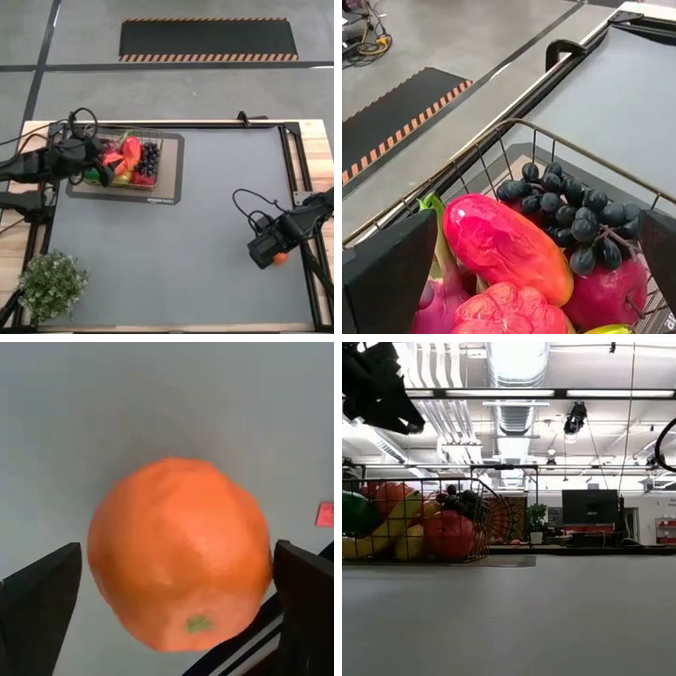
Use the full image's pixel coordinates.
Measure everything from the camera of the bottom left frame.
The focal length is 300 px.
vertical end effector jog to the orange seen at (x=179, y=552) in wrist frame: Up by 1.5 centimeters.
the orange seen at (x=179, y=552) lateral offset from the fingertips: Left by 0.4 centimeters.
